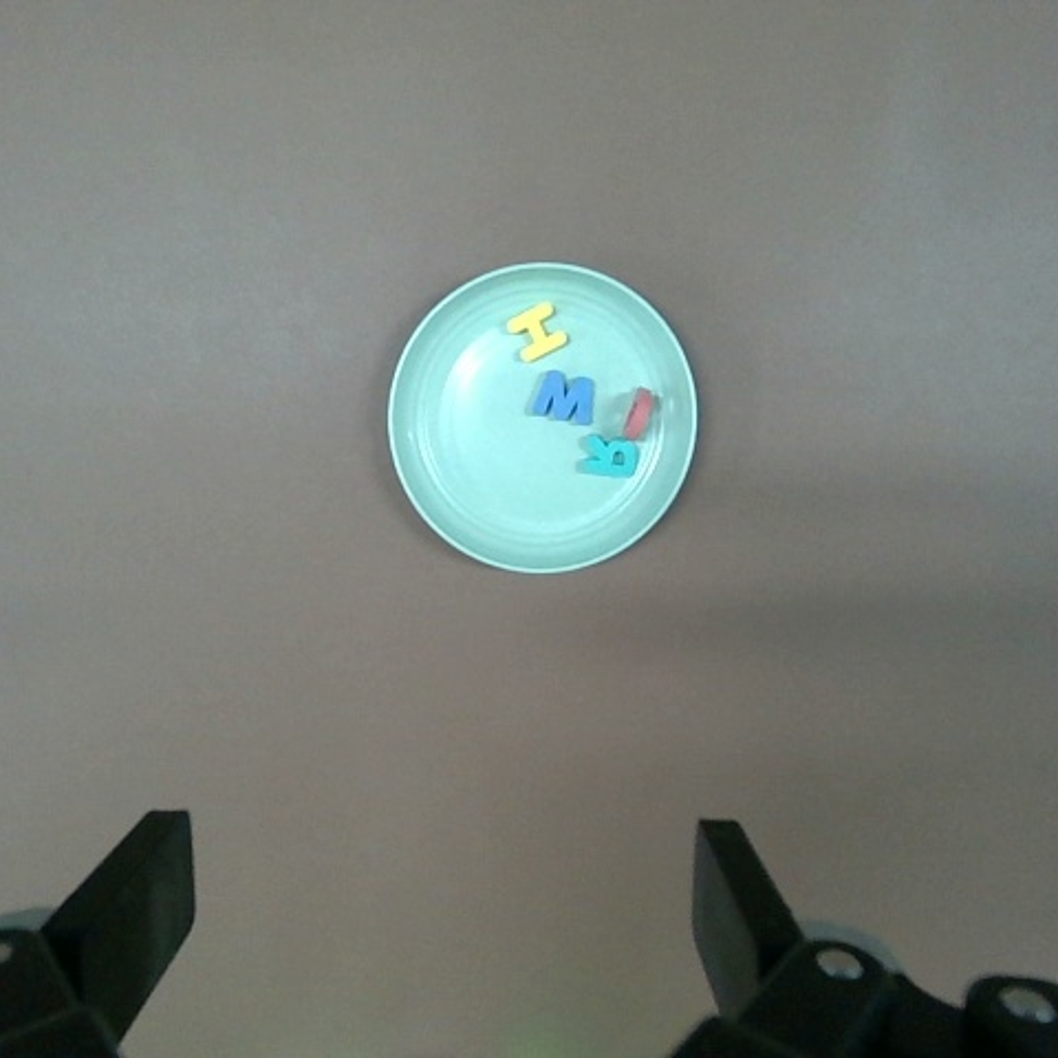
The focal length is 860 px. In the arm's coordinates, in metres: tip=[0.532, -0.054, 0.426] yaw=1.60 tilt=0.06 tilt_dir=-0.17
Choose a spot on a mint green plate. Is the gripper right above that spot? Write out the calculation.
Mint green plate: pixel (494, 474)
Spot straight below the gripper: (491, 538)
Error right in the picture ≈ 0.003 m
Error up in the picture ≈ 0.042 m
Picture right, in the arm's axes = (cos(yaw), sin(yaw)) = (cos(1.60), sin(1.60)) = (-0.029, 1.000)
Picture up, in the arm's axes = (-sin(yaw), cos(yaw)) = (-1.000, -0.029)
Move = error right * picture right + error up * picture up = 0.003 * (-0.029, 1.000) + 0.042 * (-1.000, -0.029) = (-0.042, 0.002) m
New position = tip + move = (0.532, -0.054) + (-0.042, 0.002) = (0.490, -0.052) m
Length of the move = sqrt((-0.042)^2 + 0.002^2) = 0.042 m
Lined up (within 0.02 m)? 0.042 >= 0.02, so no
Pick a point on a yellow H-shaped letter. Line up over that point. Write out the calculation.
Yellow H-shaped letter: pixel (532, 320)
Spot straight below the gripper: (491, 538)
Error right in the picture ≈ 0.029 m
Error up in the picture ≈ 0.143 m
Picture right, in the arm's axes = (cos(yaw), sin(yaw)) = (cos(1.60), sin(1.60)) = (-0.029, 1.000)
Picture up, in the arm's axes = (-sin(yaw), cos(yaw)) = (-1.000, -0.029)
Move = error right * picture right + error up * picture up = 0.029 * (-0.029, 1.000) + 0.143 * (-1.000, -0.029) = (-0.144, 0.025) m
New position = tip + move = (0.532, -0.054) + (-0.144, 0.025) = (0.388, -0.029) m
Length of the move = sqrt((-0.144)^2 + 0.025^2) = 0.146 m
Lined up already (within 0.02 m)? 0.146 >= 0.02, so no
